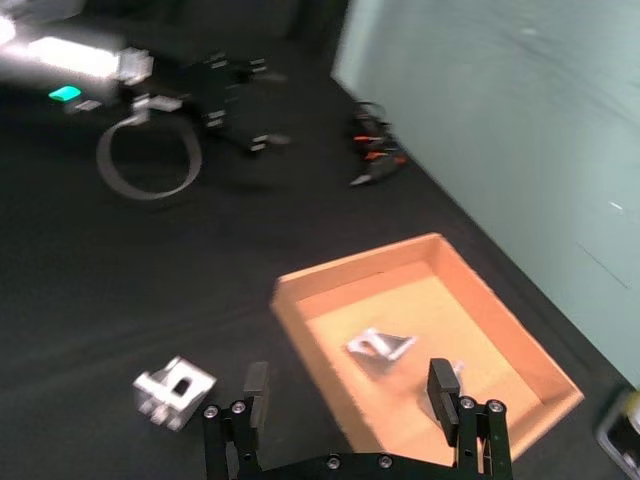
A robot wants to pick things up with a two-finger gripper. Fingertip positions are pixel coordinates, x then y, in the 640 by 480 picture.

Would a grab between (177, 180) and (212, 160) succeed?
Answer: No

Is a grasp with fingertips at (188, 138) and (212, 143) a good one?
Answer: No

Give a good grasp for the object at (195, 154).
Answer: [[181, 169], [208, 173]]

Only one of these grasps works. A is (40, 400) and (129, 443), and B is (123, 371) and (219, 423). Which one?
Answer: B

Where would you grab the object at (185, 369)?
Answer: [[124, 389], [218, 408]]

